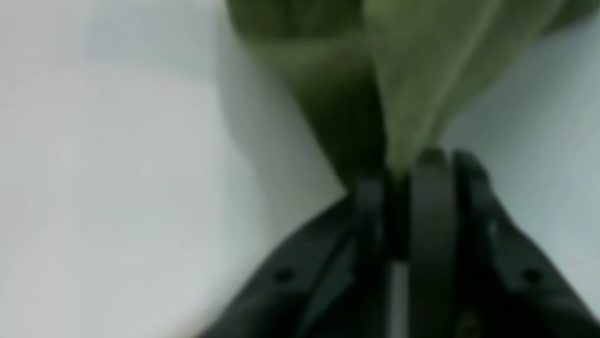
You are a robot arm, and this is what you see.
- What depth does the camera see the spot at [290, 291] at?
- 82 mm.
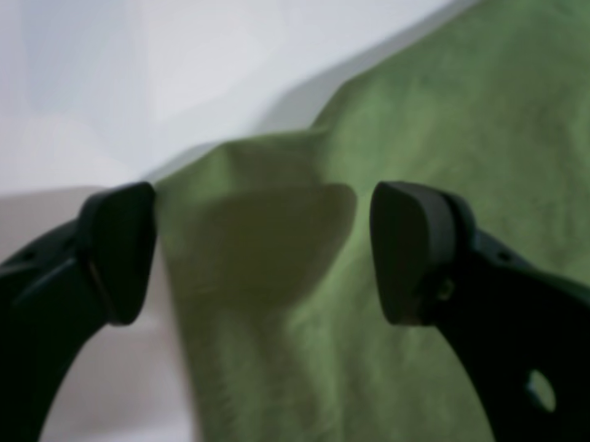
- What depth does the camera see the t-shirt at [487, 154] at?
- 149 mm.
